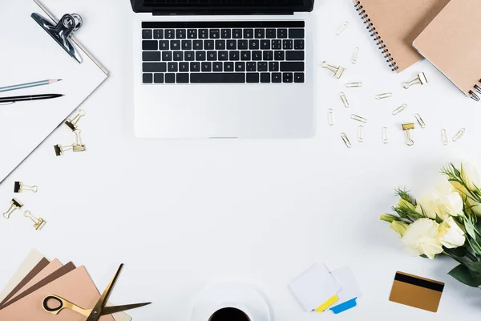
**Less than 200 cm from the camera: is that where pixel column 313, row 122 is? Yes or no?**
Yes

**How far does the camera sit from the metal clipboard clip seen at column 62, row 31?**
From where the picture was taken, the metal clipboard clip seen at column 62, row 31 is about 108.2 cm away.

**How far off is the gold scissor handle from whoever took this picture?**
Measured from the camera, the gold scissor handle is 111.9 cm away.

**How far is the laptop keyboard from where the picture was taken?**
The camera's distance to the laptop keyboard comes out to 107.5 cm.

**How far does the white sticky note seen at column 314, row 287 lie from the point of view of this shot?**
From the lens, the white sticky note seen at column 314, row 287 is about 111.3 cm away.

**Camera distance of the keyboard key seen at column 217, row 78?**
In this image, the depth of the keyboard key seen at column 217, row 78 is roughly 107.5 cm.

**Please verify whether the lens is less than 200 cm from pixel column 36, row 274. Yes or no?**
Yes

